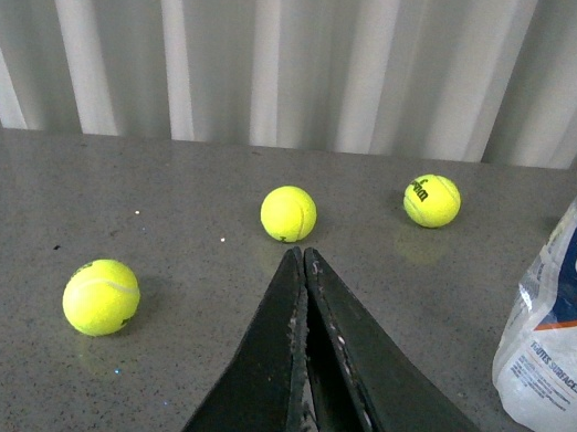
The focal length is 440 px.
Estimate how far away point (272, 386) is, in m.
0.06
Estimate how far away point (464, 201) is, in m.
0.64
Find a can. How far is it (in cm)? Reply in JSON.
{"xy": [551, 360], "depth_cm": 32.3}
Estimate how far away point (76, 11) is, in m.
0.65
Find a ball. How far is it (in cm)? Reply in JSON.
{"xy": [102, 293], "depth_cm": 39.0}
